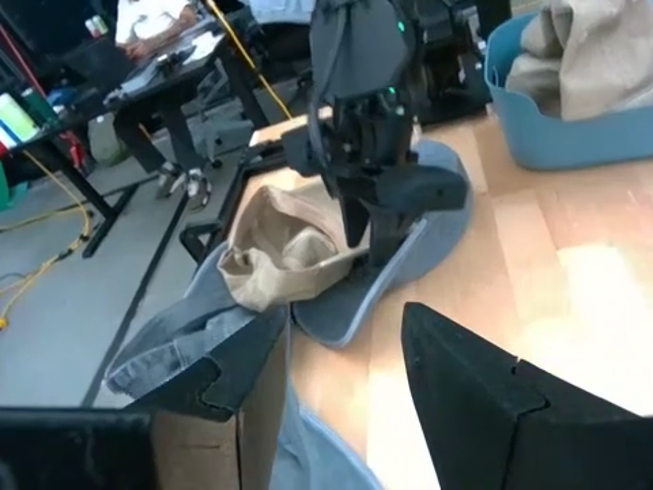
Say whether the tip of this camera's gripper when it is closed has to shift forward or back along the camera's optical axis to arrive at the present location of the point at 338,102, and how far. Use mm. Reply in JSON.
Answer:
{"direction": "forward", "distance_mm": 226}

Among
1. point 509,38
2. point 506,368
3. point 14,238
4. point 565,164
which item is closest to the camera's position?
point 506,368

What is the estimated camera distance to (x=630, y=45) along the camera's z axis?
420 millimetres

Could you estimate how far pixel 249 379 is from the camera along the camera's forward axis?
67mm

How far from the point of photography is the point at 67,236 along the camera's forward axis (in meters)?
3.059

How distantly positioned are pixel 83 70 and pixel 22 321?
1.471 metres

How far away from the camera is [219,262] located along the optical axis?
21.42 inches

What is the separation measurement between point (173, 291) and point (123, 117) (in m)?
1.263

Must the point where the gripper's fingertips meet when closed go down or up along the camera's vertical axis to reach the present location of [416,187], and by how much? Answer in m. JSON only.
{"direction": "up", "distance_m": 0.063}

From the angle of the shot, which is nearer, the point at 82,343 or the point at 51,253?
the point at 82,343

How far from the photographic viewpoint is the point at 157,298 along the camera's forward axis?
6.866 feet

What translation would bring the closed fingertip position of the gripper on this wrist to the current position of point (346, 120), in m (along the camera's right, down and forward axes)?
(0.011, -0.119, 0.243)

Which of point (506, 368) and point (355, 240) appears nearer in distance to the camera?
point (506, 368)

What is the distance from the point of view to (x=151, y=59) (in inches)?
86.15

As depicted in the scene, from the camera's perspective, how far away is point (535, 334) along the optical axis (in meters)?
0.387

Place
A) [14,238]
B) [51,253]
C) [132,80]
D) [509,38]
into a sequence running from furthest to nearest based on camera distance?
[14,238] > [51,253] > [132,80] > [509,38]

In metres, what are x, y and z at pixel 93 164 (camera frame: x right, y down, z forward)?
(-2.024, -0.702, 3.697)

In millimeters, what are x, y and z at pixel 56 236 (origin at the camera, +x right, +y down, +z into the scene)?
(-2003, -66, 3139)

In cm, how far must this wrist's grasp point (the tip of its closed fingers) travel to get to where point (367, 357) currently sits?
33.8

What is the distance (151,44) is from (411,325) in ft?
9.014

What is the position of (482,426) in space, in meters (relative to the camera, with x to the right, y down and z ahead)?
(0.023, 0.027, 0.067)

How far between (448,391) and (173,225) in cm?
264.8

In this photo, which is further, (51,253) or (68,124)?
(51,253)

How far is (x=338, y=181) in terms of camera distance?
1.298 feet

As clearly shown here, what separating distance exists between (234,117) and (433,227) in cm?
284.9

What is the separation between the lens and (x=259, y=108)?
2231 millimetres

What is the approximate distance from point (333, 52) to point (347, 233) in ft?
0.631
